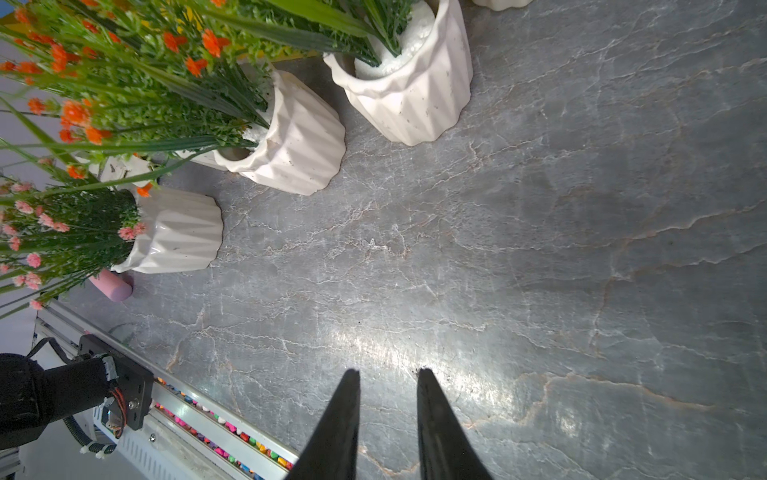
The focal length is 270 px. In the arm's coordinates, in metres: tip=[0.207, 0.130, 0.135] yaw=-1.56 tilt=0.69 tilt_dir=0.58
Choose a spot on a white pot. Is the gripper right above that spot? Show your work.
White pot: pixel (179, 244)
Going straight down, the gripper lands at: (450, 320)
Error right in the image ≈ -0.270 m
Error up in the image ≈ 0.057 m
Image right, in the arm's axes = (cos(yaw), sin(yaw)) = (cos(-1.56), sin(-1.56)) = (0.011, -1.000)
Image up, in the arm's axes = (-sin(yaw), cos(yaw)) = (1.000, 0.011)
Move = error right × image right + error up × image up = -0.270 × (0.011, -1.000) + 0.057 × (1.000, 0.011) = (0.054, 0.271) m
New position = tip + move = (0.207, 0.130) + (0.054, 0.271) = (0.261, 0.401) m
Distance to move = √(0.054² + 0.271²) = 0.276 m
Lined up (within 0.02 m)? 0.276 ≥ 0.02, so no
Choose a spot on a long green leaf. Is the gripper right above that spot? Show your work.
Long green leaf: pixel (339, 21)
Going straight down, the gripper lands at: (450, 320)
Error right in the image ≈ -0.027 m
Error up in the image ≈ 0.145 m
Image right, in the arm's axes = (cos(yaw), sin(yaw)) = (cos(-1.56), sin(-1.56)) = (0.011, -1.000)
Image up, in the arm's axes = (-sin(yaw), cos(yaw)) = (1.000, 0.011)
Move = error right × image right + error up × image up = -0.027 × (0.011, -1.000) + 0.145 × (1.000, 0.011) = (0.145, 0.029) m
New position = tip + move = (0.207, 0.130) + (0.145, 0.029) = (0.352, 0.159) m
Distance to move = √(0.145² + 0.029²) = 0.148 m
Lined up (within 0.02 m)? 0.148 ≥ 0.02, so no
